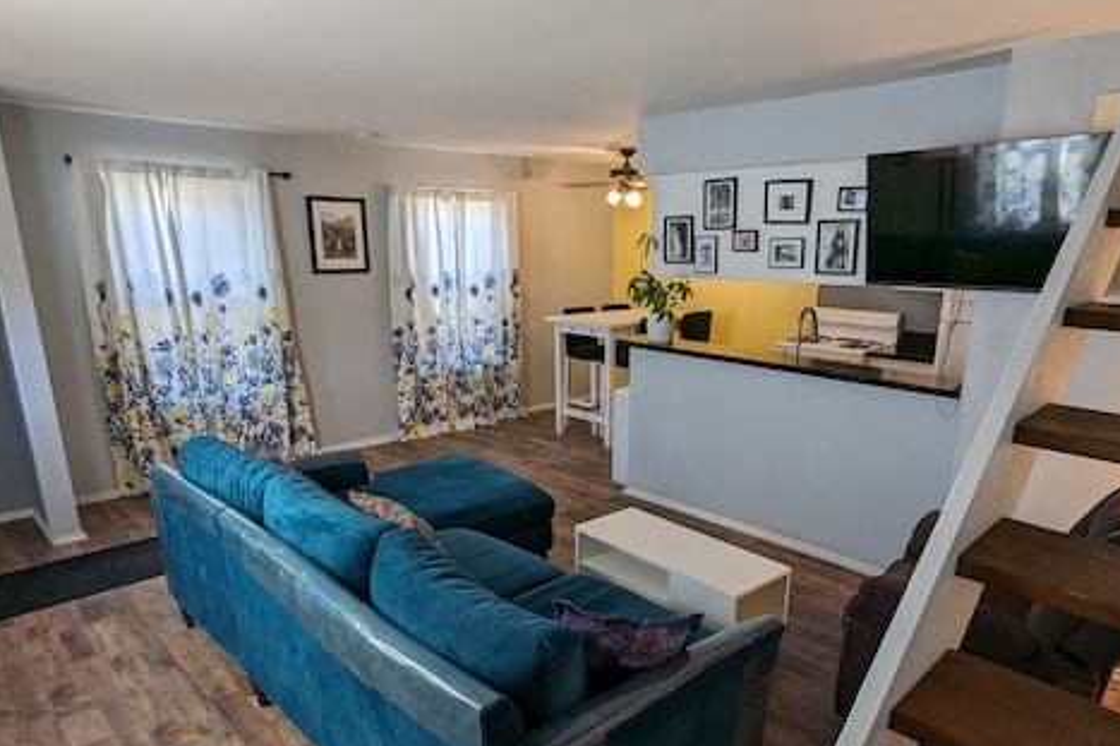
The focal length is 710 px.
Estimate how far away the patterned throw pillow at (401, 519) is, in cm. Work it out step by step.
Edge pixels: (347, 494), (437, 535)
Actual size ≈ 35.0 cm
Size in the image = √((437 − 347)² + (535 − 494)²) = 99 px
Depth = focal length × actual size ÷ size in the image = 710 × 35.0 ÷ 99 = 251.0 cm
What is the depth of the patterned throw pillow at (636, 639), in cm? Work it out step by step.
Edge pixels: (553, 610), (701, 627)
Actual size ≈ 36.3 cm
Size in the image = √((701 − 553)² + (627 − 610)²) = 149 px
Depth = focal length × actual size ÷ size in the image = 710 × 36.3 ÷ 149 = 173.0 cm
